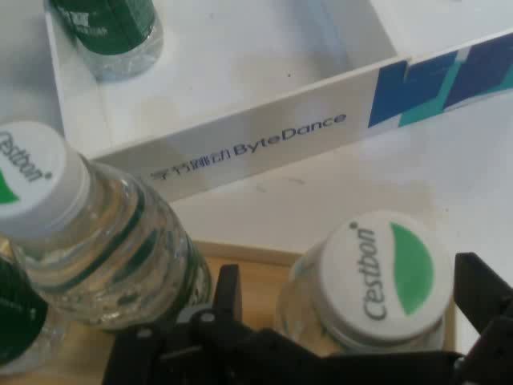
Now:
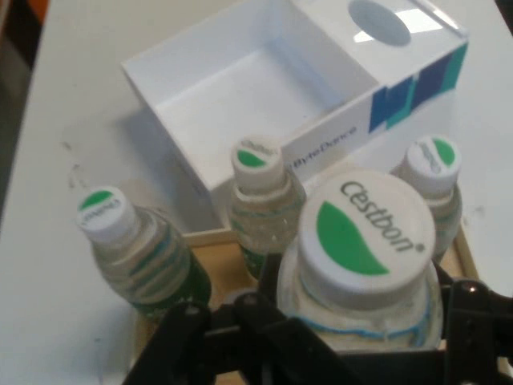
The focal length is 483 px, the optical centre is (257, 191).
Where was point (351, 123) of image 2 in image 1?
[338, 108]
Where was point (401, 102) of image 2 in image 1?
[430, 90]
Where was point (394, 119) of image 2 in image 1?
[416, 113]
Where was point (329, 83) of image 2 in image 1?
[340, 33]
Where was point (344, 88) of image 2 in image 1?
[357, 46]
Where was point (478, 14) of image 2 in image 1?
out of view
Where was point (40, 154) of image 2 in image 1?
out of view
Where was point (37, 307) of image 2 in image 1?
out of view
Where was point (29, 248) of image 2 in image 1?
out of view
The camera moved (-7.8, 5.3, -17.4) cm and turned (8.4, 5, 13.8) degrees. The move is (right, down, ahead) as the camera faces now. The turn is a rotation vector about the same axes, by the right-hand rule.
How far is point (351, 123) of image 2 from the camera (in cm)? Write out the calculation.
Same point in image 1: (338, 108)
Lens distortion: small
Corrected for the turn = (338, 108) rotated by (-8.4, -5, -13.8) degrees = (281, 168)
Shift in x = 281 - 351 = -70 px
Pixels from centre = 281 - 257 = 24 px
Depth = (focal length · move right - pixels from centre · move ahead) / shift = (483 · (-7.8) - 24 · (-17.4)) / (-70) = (-3767.4 - (-417.6)) / (-70) = -3349.8 / (-70) = 47.9 cm
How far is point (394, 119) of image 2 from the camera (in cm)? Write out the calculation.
Same point in image 1: (416, 113)
Lens distortion: small
Corrected for the turn = (416, 113) rotated by (-8.4, -5, -13.8) degrees = (355, 156)
Shift in x = 355 - 394 = -39 px
Pixels from centre = 355 - 257 = 98 px
Depth = (focal length · move right - pixels from centre · move ahead) / shift = (483 · (-7.8) - 98 · (-17.4)) / (-39) = (-3767.4 - (-1705.2)) / (-39) = -2062.2 / (-39) = 52.9 cm
